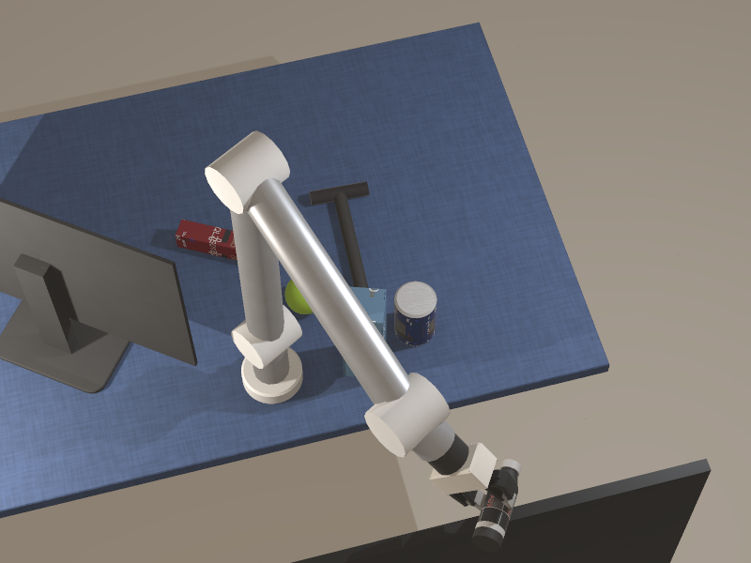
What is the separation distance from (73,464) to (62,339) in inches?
8.71

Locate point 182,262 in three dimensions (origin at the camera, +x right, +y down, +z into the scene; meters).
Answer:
(-0.356, -0.036, 2.891)

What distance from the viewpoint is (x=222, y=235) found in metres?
2.871

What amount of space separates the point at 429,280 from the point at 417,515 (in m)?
0.934

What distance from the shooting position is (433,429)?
2.175 metres

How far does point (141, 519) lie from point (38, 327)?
94.2cm

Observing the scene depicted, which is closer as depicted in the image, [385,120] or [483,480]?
[483,480]

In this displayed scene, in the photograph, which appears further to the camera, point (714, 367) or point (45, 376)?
point (714, 367)

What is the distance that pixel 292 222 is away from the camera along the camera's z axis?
2.173 m

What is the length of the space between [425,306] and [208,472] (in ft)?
3.794

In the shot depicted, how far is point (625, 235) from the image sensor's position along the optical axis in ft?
13.153

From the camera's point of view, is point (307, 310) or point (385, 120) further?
point (385, 120)

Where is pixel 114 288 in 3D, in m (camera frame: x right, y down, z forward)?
(-0.424, 0.011, 2.541)

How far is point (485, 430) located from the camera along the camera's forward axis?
3.735m

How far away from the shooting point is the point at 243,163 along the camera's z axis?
2.164 m

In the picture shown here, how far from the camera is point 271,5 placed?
14.443 feet

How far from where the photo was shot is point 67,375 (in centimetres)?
276.2
